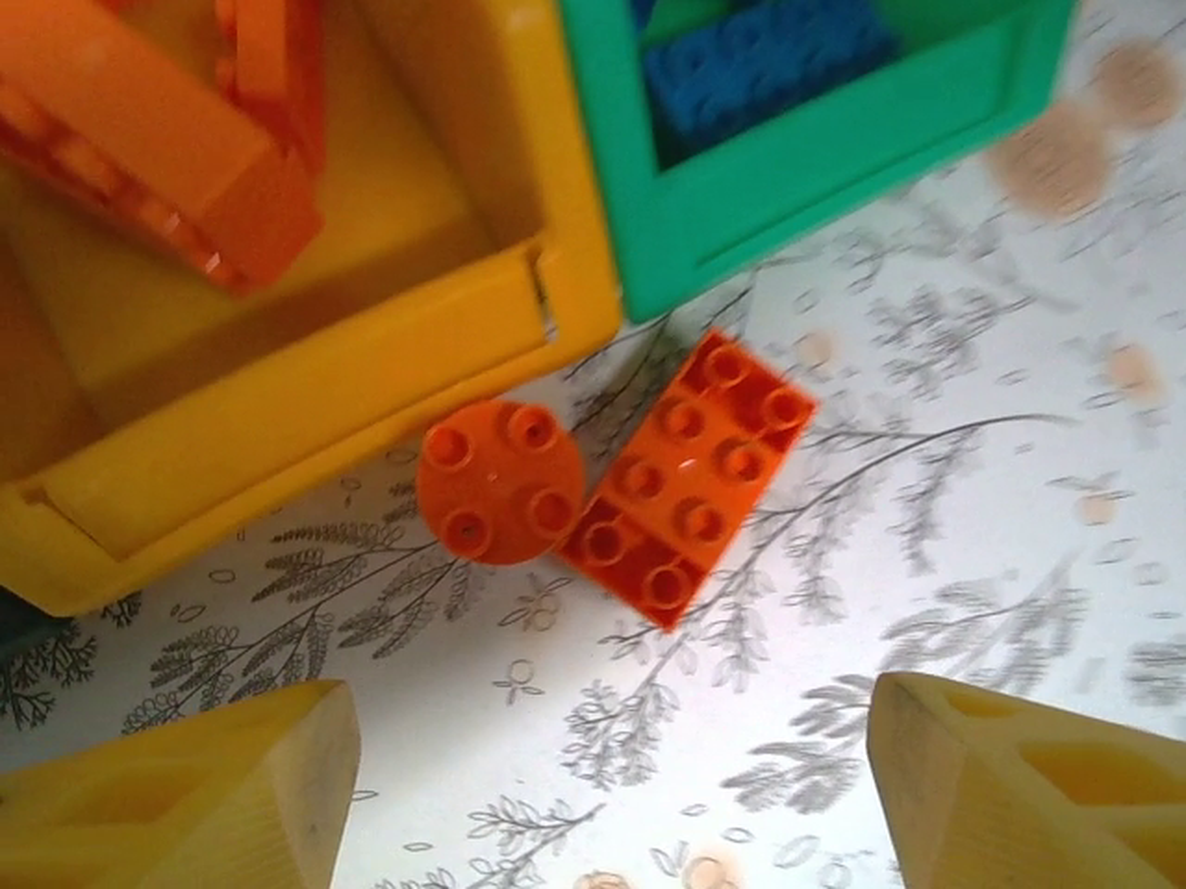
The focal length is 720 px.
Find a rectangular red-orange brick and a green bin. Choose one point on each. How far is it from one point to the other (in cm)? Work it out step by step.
Rectangular red-orange brick: pixel (690, 475), depth ≈ 16.0 cm
Green bin: pixel (816, 176), depth ≈ 15.2 cm
Offset across the image ≈ 6.9 cm
Depth offset = 16.0 - 15.2 = 0.8 cm
Straight-line distance = √(offset across the image² + depth offset²) = √(6.9² + 0.8²) = 6.9 cm
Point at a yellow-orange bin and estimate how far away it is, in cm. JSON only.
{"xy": [354, 380], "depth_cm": 13.2}
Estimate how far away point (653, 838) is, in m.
0.17
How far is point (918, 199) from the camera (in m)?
0.20
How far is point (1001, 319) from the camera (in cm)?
19.8
